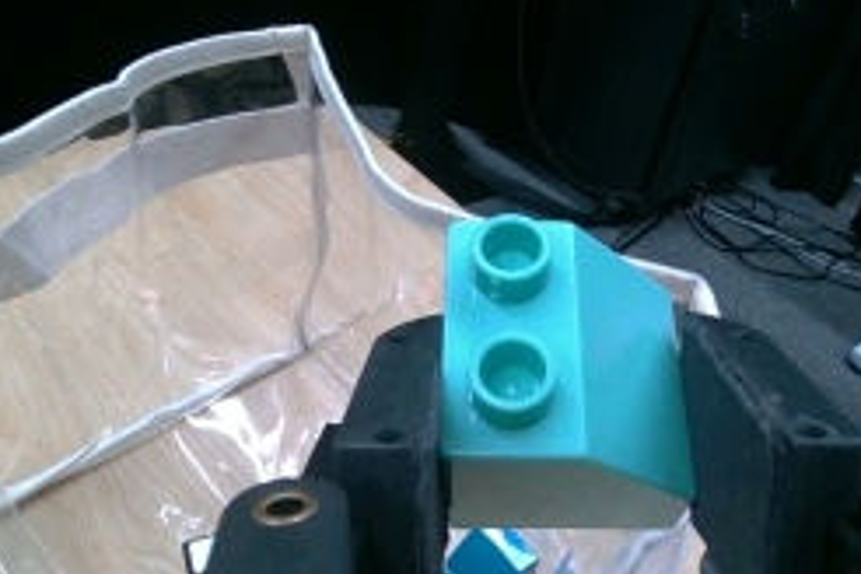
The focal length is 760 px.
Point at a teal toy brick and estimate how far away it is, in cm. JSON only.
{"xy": [561, 400], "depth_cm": 8.6}
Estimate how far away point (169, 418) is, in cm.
40.4
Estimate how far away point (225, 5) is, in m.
1.251
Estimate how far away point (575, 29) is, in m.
1.530
